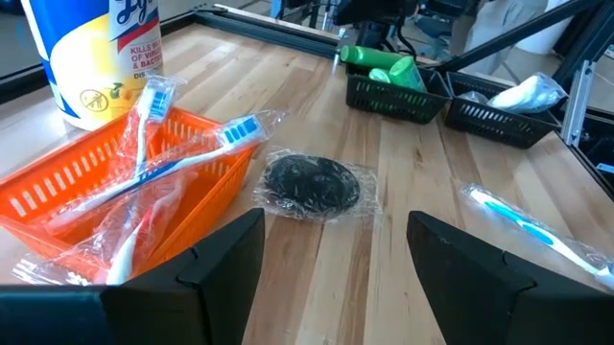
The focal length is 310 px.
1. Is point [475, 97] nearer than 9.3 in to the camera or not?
no
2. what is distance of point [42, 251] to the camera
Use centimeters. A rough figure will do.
18
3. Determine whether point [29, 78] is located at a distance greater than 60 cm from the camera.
no
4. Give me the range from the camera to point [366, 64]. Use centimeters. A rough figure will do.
46
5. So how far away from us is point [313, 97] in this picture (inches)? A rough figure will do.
19
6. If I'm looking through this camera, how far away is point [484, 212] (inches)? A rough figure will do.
13
